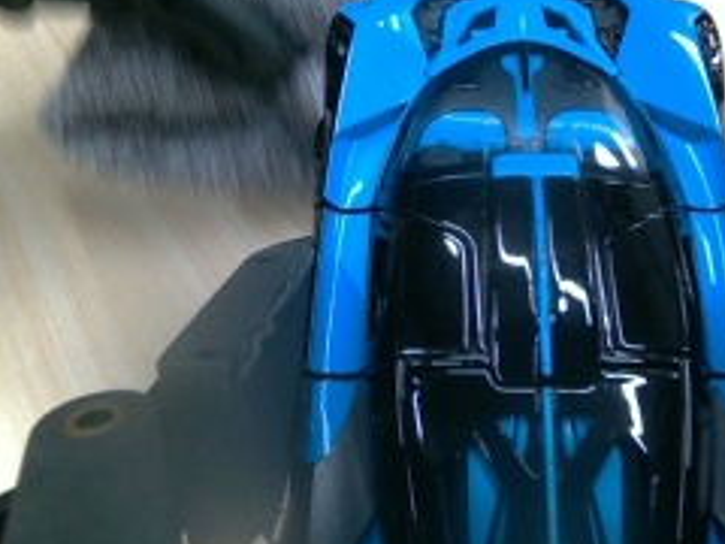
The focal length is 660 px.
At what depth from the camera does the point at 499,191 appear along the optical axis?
0.263 ft

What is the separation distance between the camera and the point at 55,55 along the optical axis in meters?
0.275

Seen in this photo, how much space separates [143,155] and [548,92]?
13.7cm

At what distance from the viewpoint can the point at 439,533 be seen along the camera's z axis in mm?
74

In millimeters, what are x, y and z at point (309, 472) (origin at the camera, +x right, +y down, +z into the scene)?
(-5, 22, 76)

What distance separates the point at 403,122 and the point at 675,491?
56 millimetres

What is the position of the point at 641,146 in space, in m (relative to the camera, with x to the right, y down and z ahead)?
(0.036, -0.016, 0.081)

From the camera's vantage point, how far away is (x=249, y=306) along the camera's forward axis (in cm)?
7.6

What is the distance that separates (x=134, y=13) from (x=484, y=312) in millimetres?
126

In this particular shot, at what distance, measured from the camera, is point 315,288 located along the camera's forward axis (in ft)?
0.275

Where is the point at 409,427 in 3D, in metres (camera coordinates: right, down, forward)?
(0.006, 0.018, 0.076)

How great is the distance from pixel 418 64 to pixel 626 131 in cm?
3.1

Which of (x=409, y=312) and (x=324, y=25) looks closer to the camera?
(x=409, y=312)

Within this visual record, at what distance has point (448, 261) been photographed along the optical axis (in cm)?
7.9

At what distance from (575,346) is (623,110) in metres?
0.034

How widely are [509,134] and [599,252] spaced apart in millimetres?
20

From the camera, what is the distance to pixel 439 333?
7.7 cm

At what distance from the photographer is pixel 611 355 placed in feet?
0.237

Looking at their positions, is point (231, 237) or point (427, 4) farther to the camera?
point (231, 237)

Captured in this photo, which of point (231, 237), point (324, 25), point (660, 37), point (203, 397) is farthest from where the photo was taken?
point (231, 237)

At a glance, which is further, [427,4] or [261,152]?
[261,152]

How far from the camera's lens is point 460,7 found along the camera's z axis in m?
0.096

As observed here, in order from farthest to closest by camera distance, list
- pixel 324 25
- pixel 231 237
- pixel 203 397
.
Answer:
pixel 231 237 → pixel 324 25 → pixel 203 397
